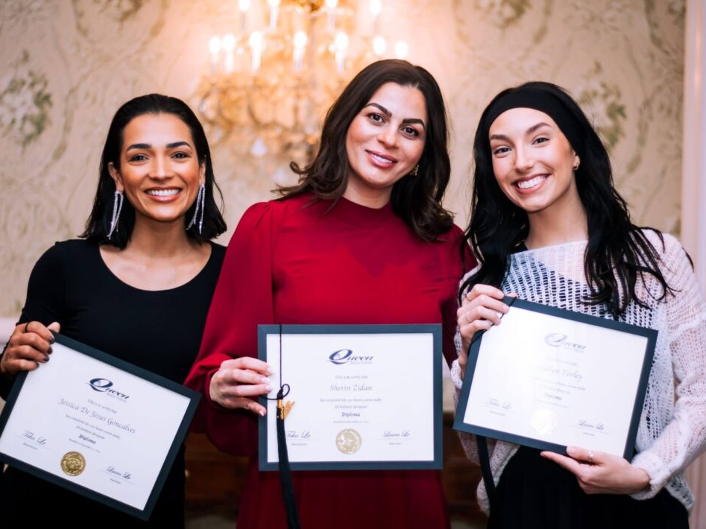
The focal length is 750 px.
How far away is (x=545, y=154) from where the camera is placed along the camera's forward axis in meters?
1.85

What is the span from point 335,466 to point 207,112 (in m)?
2.29

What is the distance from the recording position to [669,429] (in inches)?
65.9

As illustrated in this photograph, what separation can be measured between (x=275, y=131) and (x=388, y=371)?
206 cm

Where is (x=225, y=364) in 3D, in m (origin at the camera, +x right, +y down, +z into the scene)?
(-0.30, 0.24, 1.79)

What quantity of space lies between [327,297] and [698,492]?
183 cm

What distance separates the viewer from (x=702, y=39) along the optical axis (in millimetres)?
2943

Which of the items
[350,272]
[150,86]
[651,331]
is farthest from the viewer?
[150,86]

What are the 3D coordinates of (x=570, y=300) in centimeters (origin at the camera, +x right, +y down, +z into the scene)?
(52, 9, 180)

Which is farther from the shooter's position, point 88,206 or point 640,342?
point 88,206

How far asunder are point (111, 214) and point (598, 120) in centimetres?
235

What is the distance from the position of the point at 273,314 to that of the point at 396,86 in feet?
2.32

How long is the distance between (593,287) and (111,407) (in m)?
1.21

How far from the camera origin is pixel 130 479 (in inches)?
71.7

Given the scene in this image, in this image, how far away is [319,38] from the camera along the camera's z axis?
352 cm

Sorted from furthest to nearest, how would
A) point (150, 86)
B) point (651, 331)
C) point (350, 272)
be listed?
point (150, 86) > point (350, 272) > point (651, 331)

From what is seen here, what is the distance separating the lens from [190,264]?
2171mm

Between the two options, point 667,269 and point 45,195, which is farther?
point 45,195

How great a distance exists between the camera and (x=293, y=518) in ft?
5.67

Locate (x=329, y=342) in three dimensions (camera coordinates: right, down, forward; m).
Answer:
(-0.05, 0.18, 1.73)

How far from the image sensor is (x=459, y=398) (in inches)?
66.8

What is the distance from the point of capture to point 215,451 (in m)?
3.08

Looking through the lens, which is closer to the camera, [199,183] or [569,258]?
[569,258]
